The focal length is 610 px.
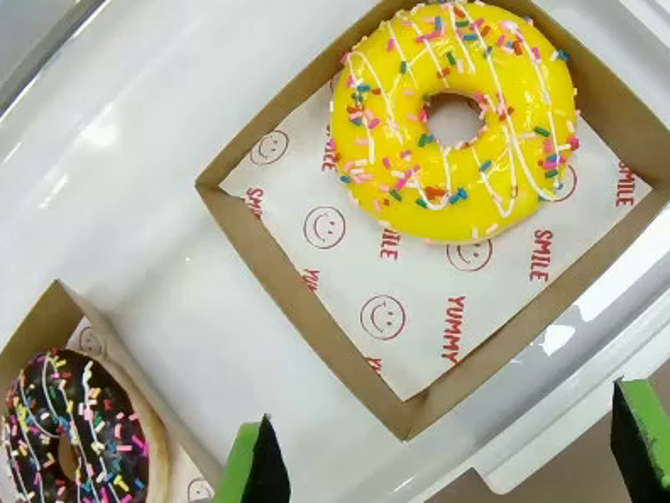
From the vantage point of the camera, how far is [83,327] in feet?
0.925

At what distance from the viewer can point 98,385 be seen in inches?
9.66

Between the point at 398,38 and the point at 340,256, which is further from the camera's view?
the point at 340,256

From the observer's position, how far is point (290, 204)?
26.1 centimetres

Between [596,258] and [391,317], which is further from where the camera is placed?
[391,317]

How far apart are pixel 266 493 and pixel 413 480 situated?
0.114 m

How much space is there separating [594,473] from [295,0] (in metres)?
0.246

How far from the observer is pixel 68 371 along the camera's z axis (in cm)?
24.9

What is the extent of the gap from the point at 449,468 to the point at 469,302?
2.55 inches

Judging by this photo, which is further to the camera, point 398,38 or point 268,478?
point 398,38

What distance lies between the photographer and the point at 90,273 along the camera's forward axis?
0.953 feet

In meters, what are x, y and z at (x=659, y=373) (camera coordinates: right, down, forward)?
(0.127, 0.050, 0.215)

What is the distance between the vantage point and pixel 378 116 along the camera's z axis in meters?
0.216

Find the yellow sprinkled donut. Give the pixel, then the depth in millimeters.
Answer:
[454, 116], 242 millimeters

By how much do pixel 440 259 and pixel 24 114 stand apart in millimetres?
237

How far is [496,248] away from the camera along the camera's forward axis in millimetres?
233

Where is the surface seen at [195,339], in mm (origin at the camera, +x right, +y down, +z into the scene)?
(-63, 39, 269)

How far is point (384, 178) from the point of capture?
21.6 cm
